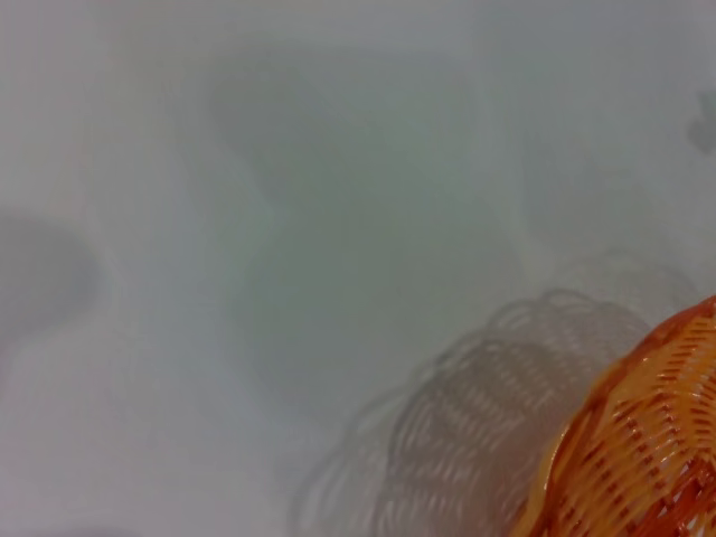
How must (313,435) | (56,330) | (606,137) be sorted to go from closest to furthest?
(56,330)
(313,435)
(606,137)

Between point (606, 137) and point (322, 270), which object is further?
point (606, 137)

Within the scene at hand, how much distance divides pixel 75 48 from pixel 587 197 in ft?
0.683

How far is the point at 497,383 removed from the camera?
0.243 meters

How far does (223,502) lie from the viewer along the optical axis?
0.183m

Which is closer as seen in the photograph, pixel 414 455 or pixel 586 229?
pixel 414 455

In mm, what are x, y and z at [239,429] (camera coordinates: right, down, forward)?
(-31, 44, 190)

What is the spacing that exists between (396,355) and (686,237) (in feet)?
0.590

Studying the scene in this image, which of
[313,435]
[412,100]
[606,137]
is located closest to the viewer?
[313,435]

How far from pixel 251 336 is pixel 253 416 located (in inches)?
0.91

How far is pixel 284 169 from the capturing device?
22.0cm

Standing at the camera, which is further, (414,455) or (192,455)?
(414,455)

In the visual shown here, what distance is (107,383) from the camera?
0.176 metres

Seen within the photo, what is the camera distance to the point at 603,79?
12.64 inches

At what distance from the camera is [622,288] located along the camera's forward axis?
29.2 centimetres

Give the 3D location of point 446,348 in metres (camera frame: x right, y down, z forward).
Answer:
(0.033, 0.027, 0.235)

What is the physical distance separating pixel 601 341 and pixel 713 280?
0.090 metres

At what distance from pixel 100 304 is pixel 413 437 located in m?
0.104

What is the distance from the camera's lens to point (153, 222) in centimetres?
19.3

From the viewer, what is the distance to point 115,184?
0.190m

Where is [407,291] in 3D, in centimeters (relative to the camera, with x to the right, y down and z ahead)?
(2.0, 0.7, 23.3)

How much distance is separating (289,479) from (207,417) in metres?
0.030

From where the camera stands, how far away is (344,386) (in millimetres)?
211
